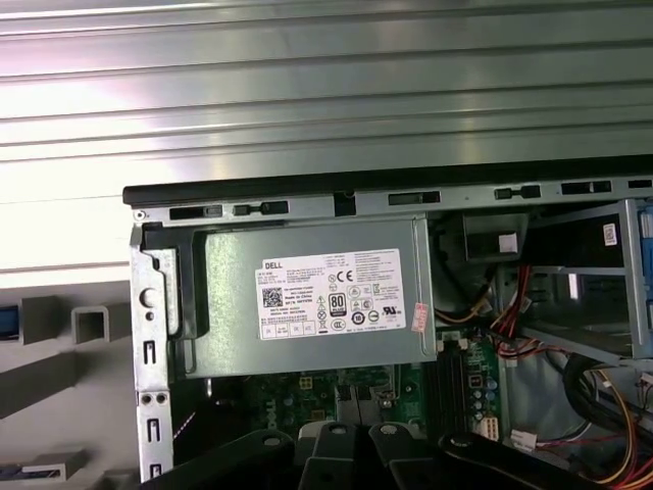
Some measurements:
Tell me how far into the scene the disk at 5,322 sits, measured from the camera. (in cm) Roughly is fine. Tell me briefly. The disk at 5,322 appears at a camera distance of 31 centimetres.
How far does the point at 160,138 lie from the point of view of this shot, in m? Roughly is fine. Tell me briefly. The camera is separated from the point at 160,138 by 0.38 metres.
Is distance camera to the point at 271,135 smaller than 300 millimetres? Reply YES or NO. NO
